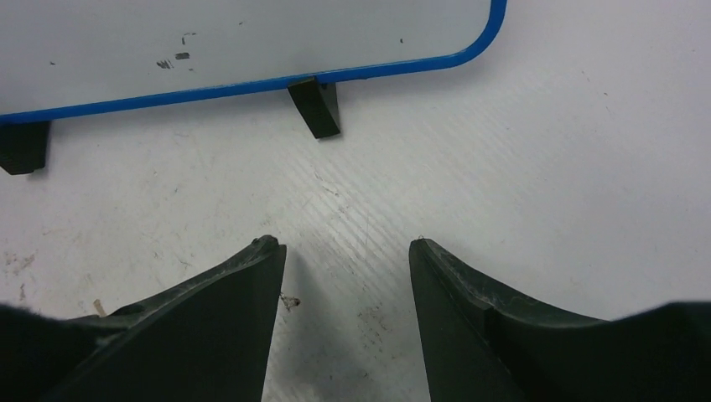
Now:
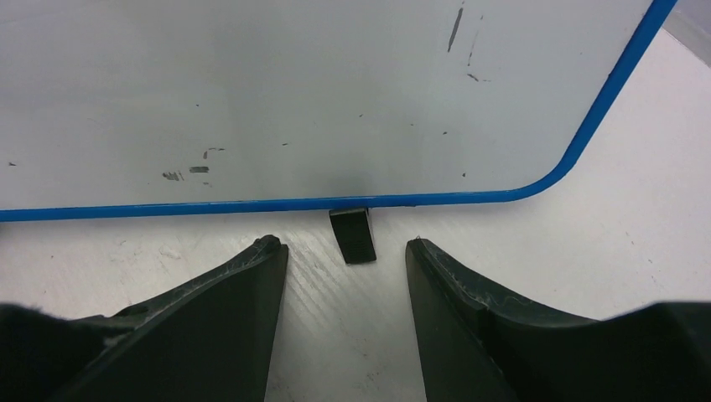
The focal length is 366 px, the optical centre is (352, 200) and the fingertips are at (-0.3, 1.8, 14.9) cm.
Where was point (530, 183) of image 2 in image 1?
[470, 43]
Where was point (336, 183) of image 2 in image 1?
[294, 60]
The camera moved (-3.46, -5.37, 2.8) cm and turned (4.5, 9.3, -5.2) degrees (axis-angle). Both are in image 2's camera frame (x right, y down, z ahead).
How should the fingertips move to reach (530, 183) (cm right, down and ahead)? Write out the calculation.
Same point in image 1: (470, 43)
Lens distortion: small
With the camera's turn undone = (470, 43) rotated by (-4.5, -9.3, 5.2) degrees = (416, 89)
Disparity in x = 416 − 530 = -114 px
Pixels from centre = 416 − 352 = 64 px
Depth = (focal length × move right − pixels from centre × move ahead) ÷ disparity = (366 × (-3.46) − 64 × 2.8) ÷ (-114) = (-1266.36 − 179.2) ÷ (-114) = -1445.56 ÷ (-114) = 12.7 cm
Right of the camera = (x − centre x) × depth ÷ focal length = (530 − 352) × 12.7 ÷ 366 = 6.2 cm
Down from the camera = (y − centre y) × depth ÷ focal length = (183 − 200) × 12.7 ÷ 366 = -0.6 cm
From the fingertips = (right, down, depth) − fingertips = (6.2, -0.6, 12.7) − (-0.3, 1.8, 14.9) = (6.5, -2.4, -2.2) cm
Would the fingertips close on that exact spot? no
